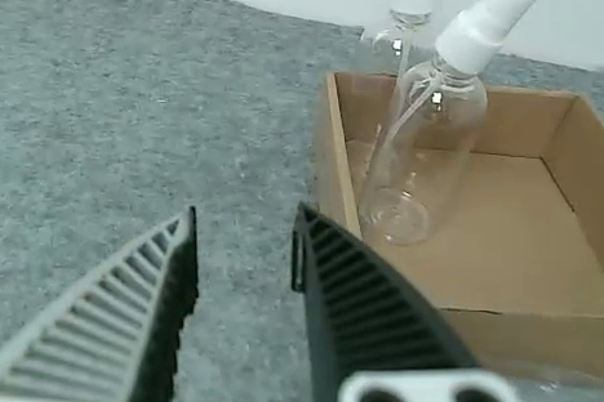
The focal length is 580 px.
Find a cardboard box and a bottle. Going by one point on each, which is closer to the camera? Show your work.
Cardboard box: pixel (547, 266), depth ≈ 28.0 cm
Bottle: pixel (423, 147), depth ≈ 25.3 cm
Compare the depths: 25.3 < 28.0
Closer: bottle
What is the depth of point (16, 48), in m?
0.357
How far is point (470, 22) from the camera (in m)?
0.215
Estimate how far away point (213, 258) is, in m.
0.258
